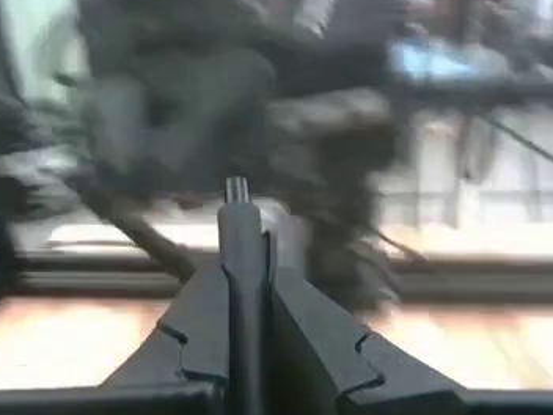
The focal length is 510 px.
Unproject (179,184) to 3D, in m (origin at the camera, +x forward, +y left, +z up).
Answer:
(0.210, 0.041, 0.010)

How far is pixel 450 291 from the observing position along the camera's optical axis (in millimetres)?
551

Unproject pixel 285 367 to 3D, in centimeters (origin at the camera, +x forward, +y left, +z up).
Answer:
(8.3, -0.1, -2.6)

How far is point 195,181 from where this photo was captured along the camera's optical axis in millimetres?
211

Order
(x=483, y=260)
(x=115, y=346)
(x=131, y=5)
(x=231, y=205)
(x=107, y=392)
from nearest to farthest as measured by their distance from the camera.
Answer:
(x=107, y=392) → (x=231, y=205) → (x=131, y=5) → (x=115, y=346) → (x=483, y=260)

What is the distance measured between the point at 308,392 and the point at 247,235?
0.04 meters

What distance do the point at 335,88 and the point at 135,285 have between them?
1.247 feet

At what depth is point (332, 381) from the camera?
0.06m

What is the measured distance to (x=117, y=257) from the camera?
22.30 inches

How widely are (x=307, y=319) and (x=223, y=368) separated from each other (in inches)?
0.79

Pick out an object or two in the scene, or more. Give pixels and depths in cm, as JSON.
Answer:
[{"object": "wooden table", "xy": [517, 346], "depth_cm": 49.4}]

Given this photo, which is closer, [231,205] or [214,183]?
[231,205]

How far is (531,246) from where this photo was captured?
0.64m

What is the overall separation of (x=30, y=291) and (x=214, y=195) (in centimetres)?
43.3

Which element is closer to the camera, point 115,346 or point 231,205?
point 231,205

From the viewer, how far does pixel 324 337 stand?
2.95 inches

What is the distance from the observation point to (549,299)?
555 mm

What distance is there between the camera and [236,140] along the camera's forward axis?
21.7 centimetres
